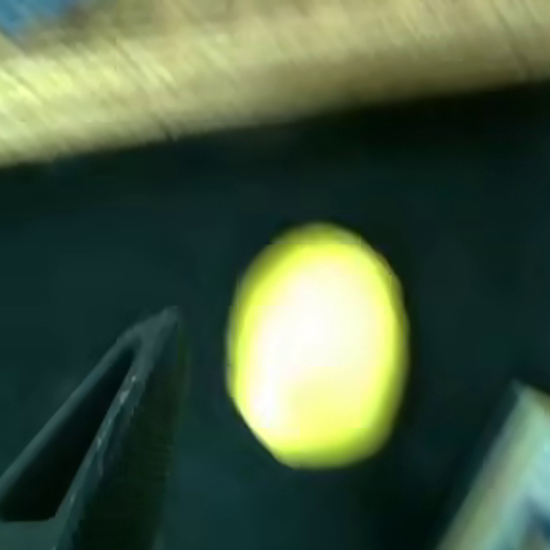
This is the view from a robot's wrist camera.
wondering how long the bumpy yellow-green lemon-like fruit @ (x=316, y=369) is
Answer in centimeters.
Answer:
9.7
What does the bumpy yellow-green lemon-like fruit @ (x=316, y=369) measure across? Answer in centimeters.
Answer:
6.1
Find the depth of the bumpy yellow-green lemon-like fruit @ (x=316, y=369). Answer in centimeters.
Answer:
20.3
